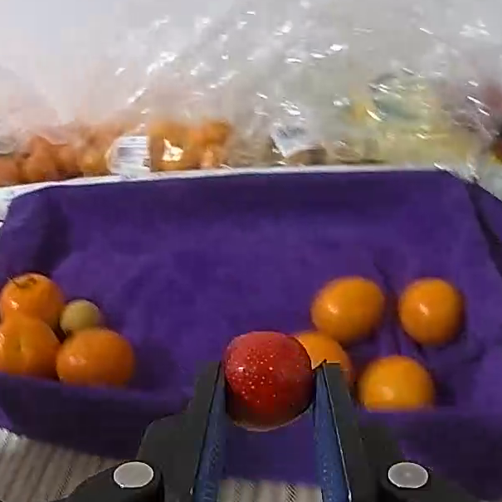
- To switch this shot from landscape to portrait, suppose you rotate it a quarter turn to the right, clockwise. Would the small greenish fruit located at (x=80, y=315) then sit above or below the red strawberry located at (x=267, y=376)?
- Above
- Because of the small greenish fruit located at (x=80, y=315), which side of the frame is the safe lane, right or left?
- Right
